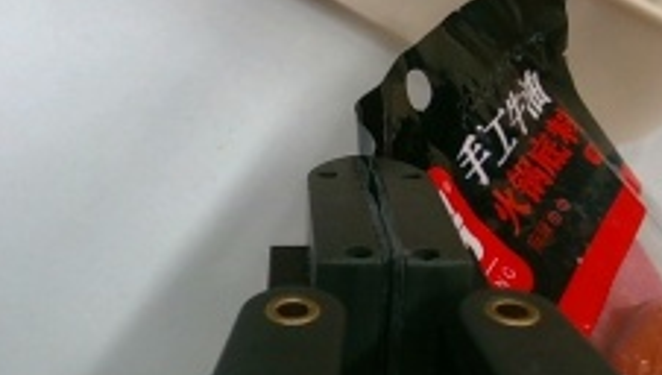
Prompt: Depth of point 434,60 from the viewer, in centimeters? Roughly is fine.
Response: 13 cm.

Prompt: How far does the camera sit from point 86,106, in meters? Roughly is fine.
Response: 0.16 m.

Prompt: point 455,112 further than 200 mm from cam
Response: No.

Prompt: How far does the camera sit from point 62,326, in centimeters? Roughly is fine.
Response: 13 cm.

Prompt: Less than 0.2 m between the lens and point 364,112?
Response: Yes.

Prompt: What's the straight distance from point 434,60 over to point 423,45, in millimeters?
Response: 4 mm.

